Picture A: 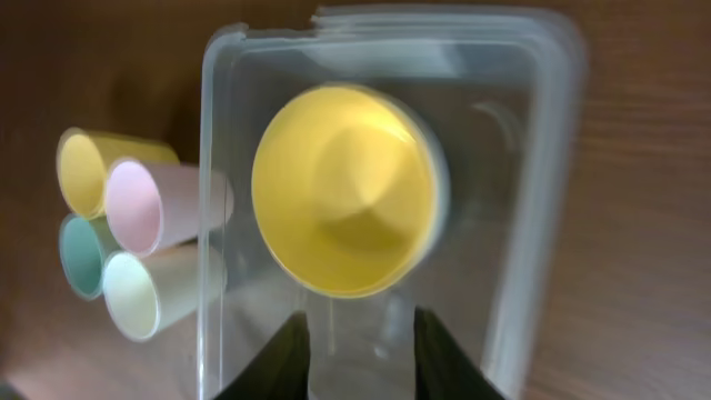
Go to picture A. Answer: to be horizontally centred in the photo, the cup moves right.
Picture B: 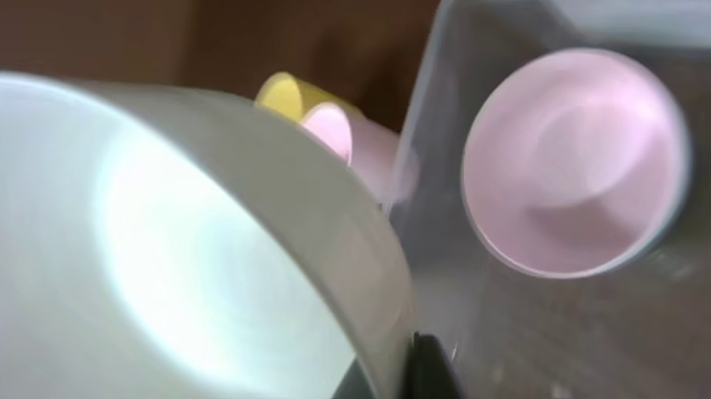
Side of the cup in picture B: right.
